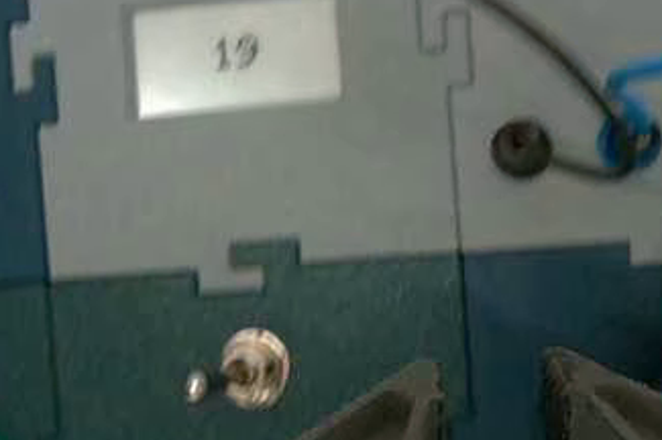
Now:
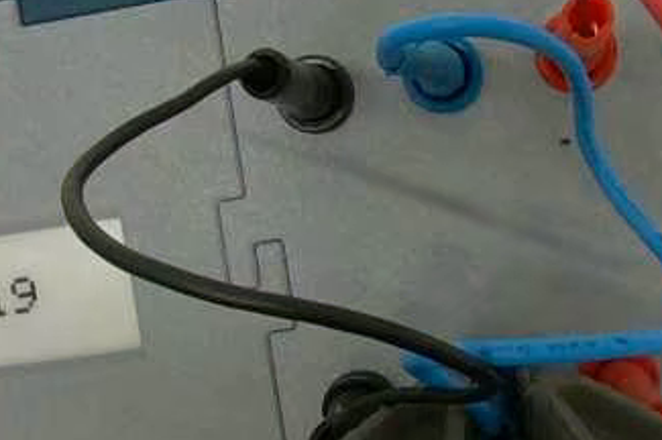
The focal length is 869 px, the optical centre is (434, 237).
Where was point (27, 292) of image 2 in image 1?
[250, 48]
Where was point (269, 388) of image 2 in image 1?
[446, 132]
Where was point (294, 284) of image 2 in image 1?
[474, 46]
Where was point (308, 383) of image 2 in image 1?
[480, 128]
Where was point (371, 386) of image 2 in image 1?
[534, 130]
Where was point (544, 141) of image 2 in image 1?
out of view
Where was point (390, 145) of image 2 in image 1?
out of view
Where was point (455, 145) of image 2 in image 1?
out of view
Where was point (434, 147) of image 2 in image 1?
out of view
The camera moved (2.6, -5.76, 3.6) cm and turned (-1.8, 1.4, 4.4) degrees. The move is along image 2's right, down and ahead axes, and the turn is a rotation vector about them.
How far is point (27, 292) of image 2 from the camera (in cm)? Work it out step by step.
Same point in image 1: (250, 48)
Lens distortion: small
Without the rotation = (250, 48) rotated by (1.8, -1.4, -4.4) degrees = (211, 34)
Shift in y = 34 - 292 = -258 px
Pixels from centre = 34 - 237 = -203 px
Depth = (focal length × move down - pixels from centre × move ahead) / shift = (869 × (-5.76) - (-203) × 3.6) / (-258) = (-5005.44 - (-730.8)) / (-258) = -4274.64 / (-258) = 16.6 cm
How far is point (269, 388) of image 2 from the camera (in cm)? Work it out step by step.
Same point in image 1: (446, 132)
Lens distortion: small
Without the rotation = (446, 132) rotated by (1.8, -1.4, -4.4) degrees = (416, 104)
Shift in y = 104 - 388 = -284 px
Pixels from centre = 104 - 237 = -133 px
Depth = (focal length × move down - pixels from centre × move ahead) / shift = (869 × (-5.76) - (-133) × 3.6) / (-284) = (-5005.44 - (-478.8)) / (-284) = -4526.64 / (-284) = 15.9 cm
